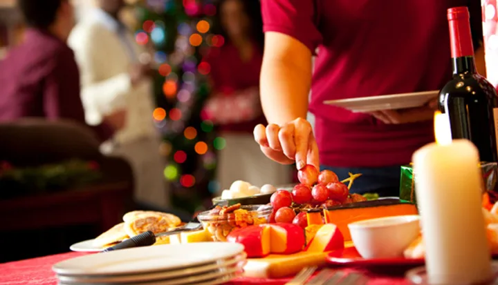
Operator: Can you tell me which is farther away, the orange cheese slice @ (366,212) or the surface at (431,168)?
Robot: orange cheese slice @ (366,212)
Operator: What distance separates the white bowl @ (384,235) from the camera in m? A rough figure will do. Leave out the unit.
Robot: 1.2
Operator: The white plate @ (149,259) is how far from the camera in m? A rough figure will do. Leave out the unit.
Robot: 1.3
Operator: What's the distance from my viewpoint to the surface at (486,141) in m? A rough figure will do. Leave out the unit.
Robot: 1.5
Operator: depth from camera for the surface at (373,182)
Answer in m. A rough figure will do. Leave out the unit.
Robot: 2.0
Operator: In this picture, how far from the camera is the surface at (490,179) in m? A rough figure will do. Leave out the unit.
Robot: 1.4
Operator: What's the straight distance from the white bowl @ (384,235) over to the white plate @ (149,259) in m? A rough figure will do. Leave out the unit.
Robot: 0.3
